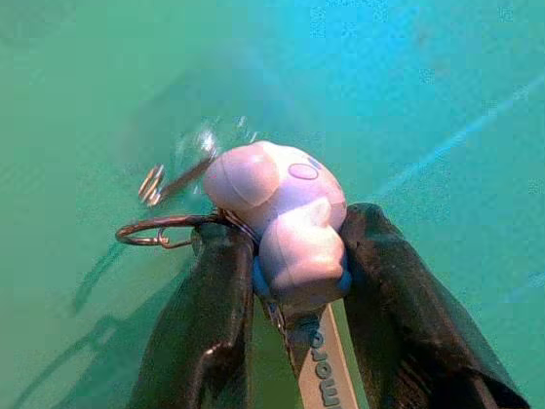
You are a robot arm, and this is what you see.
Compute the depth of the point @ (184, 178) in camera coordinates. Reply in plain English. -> Approximately 13.1 cm.
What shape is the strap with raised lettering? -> It is a long, narrow, flat strip.
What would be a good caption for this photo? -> A dark two-fingered gripper holds a pale figure keychain above a green surface.
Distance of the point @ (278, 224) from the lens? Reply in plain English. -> Looks like 8.8 cm.
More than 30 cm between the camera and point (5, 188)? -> No
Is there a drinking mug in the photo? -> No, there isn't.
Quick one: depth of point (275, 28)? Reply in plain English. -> Close to 12.6 cm.
